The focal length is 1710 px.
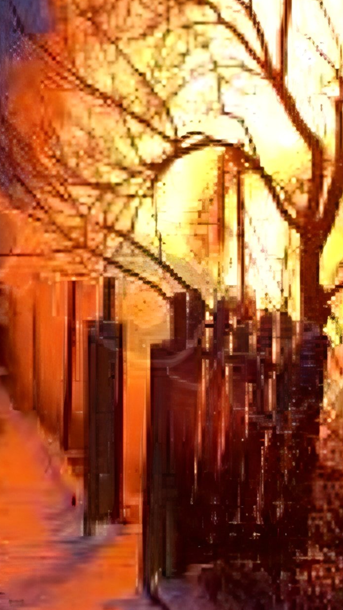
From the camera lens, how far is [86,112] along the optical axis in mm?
13585

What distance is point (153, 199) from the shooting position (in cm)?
1306

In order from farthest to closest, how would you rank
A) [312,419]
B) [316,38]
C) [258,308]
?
[316,38] → [258,308] → [312,419]

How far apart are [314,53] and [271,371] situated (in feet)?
18.7

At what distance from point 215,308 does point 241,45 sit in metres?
4.67

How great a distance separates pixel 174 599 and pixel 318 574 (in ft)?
5.36

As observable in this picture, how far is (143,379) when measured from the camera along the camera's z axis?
13.8 m

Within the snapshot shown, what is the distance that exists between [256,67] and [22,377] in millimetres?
6997

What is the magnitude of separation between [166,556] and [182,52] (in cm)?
577

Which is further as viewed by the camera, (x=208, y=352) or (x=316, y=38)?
(x=316, y=38)

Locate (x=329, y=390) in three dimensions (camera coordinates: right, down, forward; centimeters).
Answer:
(69, 37, 743)

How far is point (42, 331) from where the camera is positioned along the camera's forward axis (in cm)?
1772

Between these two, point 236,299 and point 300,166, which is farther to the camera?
point 300,166

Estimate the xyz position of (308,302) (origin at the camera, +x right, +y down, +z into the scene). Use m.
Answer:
(0.95, -0.02, 11.85)

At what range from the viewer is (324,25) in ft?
42.2

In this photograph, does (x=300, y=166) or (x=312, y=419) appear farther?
(x=300, y=166)

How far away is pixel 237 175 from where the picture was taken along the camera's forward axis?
1372 cm

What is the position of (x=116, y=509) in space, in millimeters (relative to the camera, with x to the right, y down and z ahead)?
(-332, 1229, 10274)

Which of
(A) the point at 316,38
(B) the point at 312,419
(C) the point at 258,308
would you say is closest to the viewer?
(B) the point at 312,419

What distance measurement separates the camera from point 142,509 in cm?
952

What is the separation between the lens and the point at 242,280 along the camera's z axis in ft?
43.6

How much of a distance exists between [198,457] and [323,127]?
525cm

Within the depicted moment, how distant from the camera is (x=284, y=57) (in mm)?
12393
